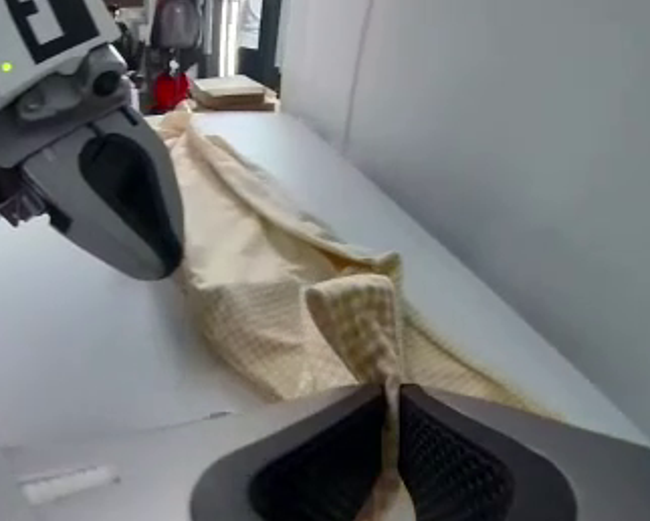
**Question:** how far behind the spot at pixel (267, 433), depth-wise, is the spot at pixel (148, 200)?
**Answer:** 121 mm.

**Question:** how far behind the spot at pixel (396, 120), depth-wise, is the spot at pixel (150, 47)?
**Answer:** 2120 mm.

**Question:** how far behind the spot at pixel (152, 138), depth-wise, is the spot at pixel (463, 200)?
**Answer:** 242 mm.

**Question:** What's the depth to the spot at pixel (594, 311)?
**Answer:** 294 mm.

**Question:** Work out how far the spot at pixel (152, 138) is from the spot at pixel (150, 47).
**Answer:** 3650 mm.

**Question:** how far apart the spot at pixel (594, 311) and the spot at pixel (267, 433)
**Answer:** 418 mm.

